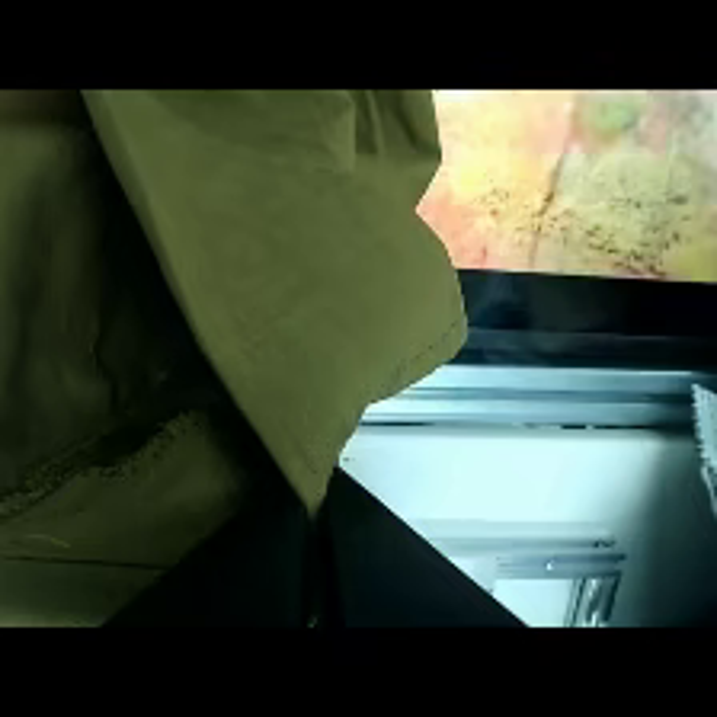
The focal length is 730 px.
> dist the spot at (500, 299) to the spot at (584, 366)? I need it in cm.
about 9.5 centimetres
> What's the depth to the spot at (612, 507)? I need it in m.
about 0.579 metres
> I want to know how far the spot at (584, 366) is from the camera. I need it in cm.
about 53.7 centimetres
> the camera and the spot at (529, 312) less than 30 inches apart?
yes
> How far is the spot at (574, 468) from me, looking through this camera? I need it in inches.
about 22.0 inches
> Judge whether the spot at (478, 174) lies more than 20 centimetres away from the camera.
yes
